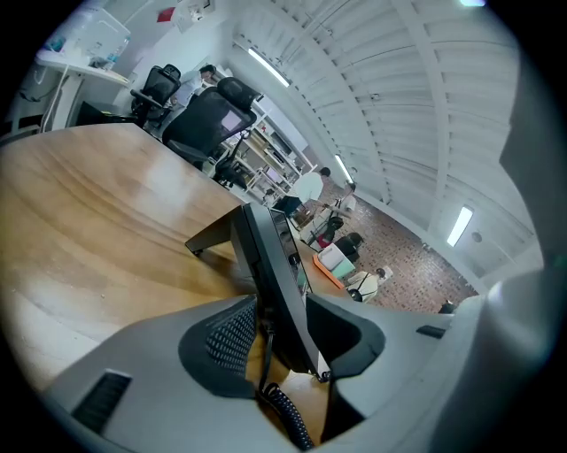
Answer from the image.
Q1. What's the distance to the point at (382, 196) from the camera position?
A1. Somewhere near 10.6 feet.

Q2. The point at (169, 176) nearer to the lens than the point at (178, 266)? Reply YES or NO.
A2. NO

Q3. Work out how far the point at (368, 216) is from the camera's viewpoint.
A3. About 11.2 feet.

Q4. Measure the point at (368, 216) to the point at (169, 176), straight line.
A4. Estimated: 13.6 feet.

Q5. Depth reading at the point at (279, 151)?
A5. It's roughly 10.4 feet from the lens.

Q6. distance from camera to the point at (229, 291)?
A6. It's about 0.5 feet away.

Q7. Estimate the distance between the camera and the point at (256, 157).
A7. Depth: 12.6 feet.

